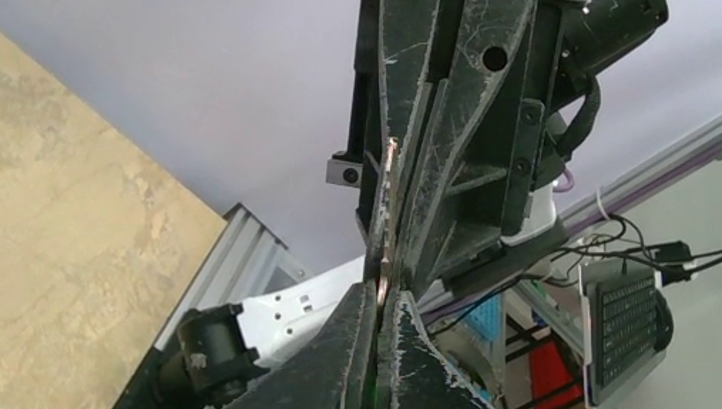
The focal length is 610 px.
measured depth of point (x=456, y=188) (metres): 0.20
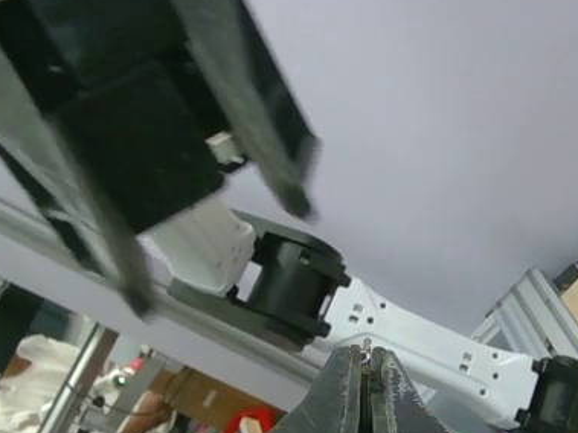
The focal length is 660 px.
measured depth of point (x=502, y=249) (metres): 0.87
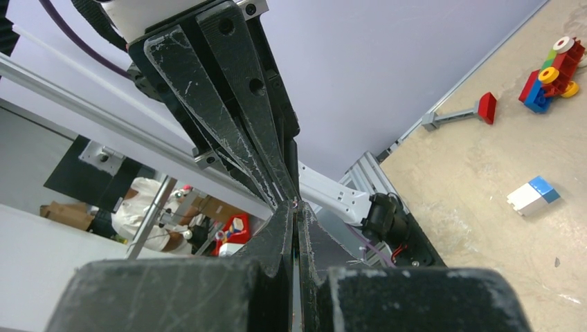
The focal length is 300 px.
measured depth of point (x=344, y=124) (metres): 0.85
